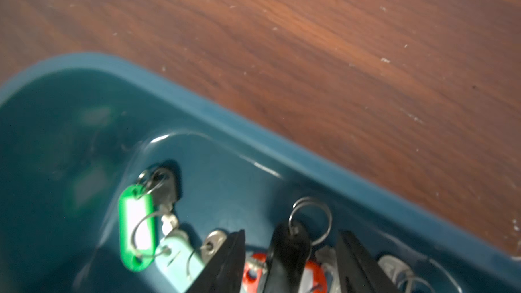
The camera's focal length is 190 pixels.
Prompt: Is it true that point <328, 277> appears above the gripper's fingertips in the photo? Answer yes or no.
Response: No.

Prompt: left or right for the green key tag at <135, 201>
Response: Left.

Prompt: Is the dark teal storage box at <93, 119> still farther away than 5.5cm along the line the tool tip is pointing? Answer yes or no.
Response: No.

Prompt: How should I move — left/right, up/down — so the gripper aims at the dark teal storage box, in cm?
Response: Left by 9.1cm, then up by 5.2cm.

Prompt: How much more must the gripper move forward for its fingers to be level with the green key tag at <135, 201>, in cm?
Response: 2.4cm.

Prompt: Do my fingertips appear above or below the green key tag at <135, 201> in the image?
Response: Below.

